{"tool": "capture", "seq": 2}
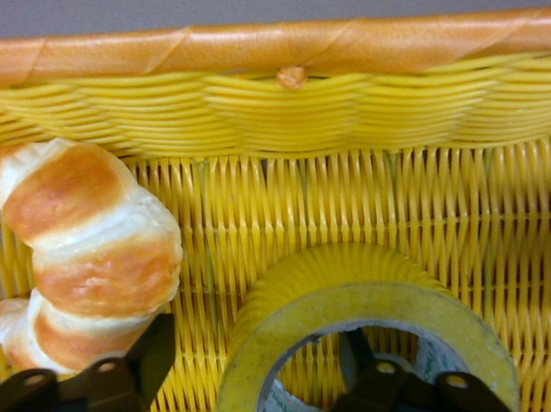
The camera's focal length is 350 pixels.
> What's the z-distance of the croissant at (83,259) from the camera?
around 12.1 cm
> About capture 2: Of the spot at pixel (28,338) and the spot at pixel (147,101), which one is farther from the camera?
the spot at pixel (28,338)
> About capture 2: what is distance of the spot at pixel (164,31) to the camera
around 9.4 cm
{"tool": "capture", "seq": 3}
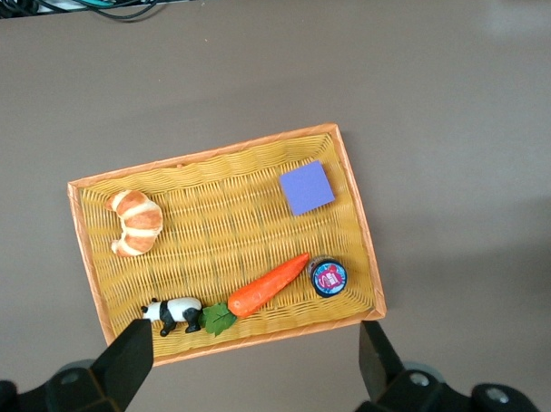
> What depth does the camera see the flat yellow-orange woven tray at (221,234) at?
around 55.0 cm
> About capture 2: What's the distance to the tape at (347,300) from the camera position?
around 12.2 cm
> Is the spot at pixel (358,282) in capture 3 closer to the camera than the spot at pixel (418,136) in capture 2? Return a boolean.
false
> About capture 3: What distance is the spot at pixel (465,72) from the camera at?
around 55.5 cm
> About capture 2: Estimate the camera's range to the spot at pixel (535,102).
around 12.2 cm
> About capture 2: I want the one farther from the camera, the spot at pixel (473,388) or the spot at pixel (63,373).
the spot at pixel (63,373)
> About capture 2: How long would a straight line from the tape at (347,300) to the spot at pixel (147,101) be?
around 9.5 cm
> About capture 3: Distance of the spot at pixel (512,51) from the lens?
around 55.5 cm
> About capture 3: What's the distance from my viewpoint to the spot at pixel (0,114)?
around 56.2 cm
